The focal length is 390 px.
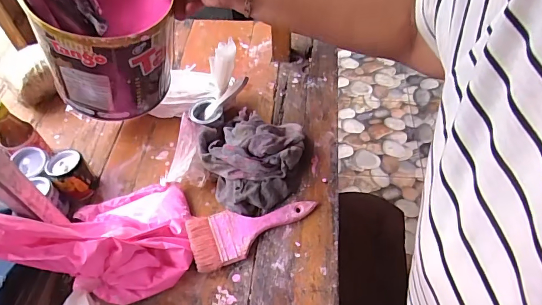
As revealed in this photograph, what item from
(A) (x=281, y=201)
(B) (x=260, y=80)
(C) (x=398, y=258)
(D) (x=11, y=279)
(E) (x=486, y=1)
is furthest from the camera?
(C) (x=398, y=258)

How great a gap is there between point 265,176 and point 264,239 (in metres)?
0.091

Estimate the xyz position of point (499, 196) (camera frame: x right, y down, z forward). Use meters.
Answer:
(0.139, 0.027, 0.238)

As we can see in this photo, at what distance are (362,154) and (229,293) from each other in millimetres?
1027

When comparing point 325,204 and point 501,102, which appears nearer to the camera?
point 501,102

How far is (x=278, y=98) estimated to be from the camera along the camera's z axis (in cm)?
72.3

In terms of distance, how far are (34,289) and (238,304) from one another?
254 mm

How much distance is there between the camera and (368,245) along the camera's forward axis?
918 millimetres

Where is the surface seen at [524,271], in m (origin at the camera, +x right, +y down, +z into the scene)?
(0.144, 0.068, 0.222)

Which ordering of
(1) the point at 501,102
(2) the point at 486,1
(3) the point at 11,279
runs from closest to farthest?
1. (1) the point at 501,102
2. (2) the point at 486,1
3. (3) the point at 11,279

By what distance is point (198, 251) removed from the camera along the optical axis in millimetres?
533

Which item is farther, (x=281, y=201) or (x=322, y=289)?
(x=281, y=201)

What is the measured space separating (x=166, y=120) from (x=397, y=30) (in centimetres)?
44.2

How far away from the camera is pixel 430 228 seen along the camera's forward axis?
0.290m

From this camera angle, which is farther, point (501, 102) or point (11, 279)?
point (11, 279)

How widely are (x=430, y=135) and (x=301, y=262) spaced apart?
1.135m

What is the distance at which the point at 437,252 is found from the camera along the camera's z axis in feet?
0.917

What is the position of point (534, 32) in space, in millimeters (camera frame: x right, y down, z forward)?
(155, -71, 231)

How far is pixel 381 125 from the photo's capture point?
1516mm

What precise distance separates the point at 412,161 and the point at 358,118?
268mm

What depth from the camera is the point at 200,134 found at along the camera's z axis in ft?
2.002

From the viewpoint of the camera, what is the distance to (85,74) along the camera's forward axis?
421 millimetres

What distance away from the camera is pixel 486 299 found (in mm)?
246
